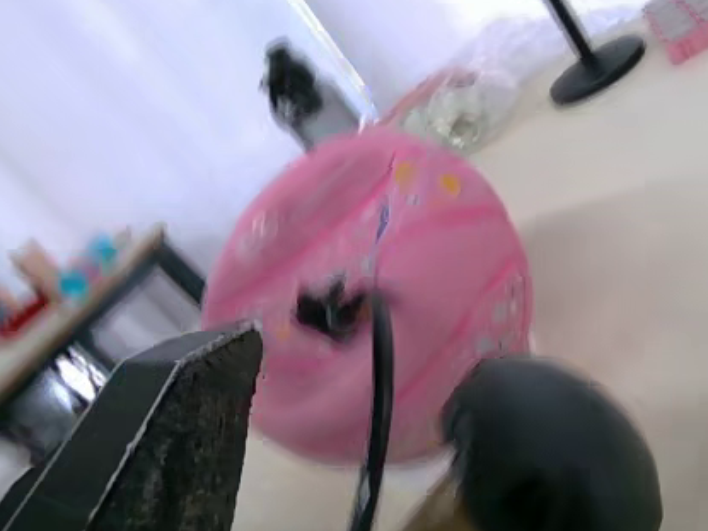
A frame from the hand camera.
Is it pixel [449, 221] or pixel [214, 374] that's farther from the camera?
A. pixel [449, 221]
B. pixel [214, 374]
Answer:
A
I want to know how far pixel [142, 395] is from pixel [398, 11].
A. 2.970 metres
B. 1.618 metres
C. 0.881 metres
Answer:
C
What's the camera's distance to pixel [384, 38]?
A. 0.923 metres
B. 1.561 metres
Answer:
A
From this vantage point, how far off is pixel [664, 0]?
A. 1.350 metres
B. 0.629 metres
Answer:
B
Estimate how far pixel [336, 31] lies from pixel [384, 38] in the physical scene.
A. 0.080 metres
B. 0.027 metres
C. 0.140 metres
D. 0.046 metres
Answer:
A
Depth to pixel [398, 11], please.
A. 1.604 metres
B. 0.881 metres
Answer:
B
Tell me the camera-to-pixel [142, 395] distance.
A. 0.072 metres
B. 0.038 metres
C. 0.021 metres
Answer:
A
